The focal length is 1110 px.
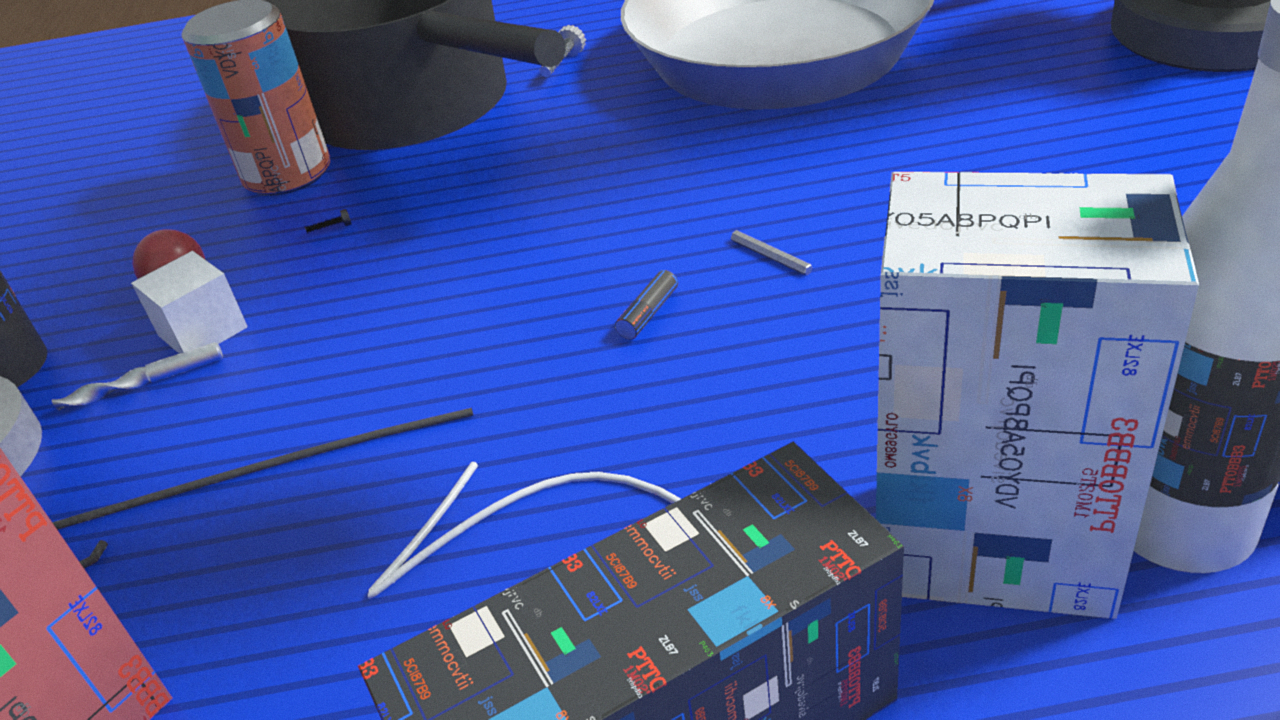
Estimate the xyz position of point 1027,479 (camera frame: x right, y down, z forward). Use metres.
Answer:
(0.142, 0.044, 0.408)

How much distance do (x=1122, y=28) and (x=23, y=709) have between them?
0.79 meters

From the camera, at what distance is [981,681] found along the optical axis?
433 mm

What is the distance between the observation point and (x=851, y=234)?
0.68 m

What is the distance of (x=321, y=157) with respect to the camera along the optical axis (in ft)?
2.64

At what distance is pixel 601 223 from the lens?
719 millimetres

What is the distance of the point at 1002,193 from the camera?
1.279 ft

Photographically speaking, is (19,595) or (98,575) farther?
(98,575)

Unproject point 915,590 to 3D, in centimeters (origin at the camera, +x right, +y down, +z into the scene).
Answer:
(11.5, 9.6, 46.3)

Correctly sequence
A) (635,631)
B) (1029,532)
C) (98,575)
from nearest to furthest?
(635,631), (1029,532), (98,575)

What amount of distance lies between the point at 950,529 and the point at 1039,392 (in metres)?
0.08

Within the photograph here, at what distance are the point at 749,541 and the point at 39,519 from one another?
0.25 metres

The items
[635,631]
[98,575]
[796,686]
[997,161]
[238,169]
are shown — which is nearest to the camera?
[635,631]

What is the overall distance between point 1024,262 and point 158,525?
431mm

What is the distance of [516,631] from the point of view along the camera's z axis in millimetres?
364

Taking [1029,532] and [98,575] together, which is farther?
[98,575]

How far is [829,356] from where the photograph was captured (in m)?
0.59

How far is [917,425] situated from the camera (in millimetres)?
403

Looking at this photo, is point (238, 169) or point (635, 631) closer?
point (635, 631)

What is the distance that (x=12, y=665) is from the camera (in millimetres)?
406

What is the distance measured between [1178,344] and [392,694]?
0.27 m

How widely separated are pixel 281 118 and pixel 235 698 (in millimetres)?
435

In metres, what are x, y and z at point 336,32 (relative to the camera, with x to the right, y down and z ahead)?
(-0.212, -0.229, 0.774)
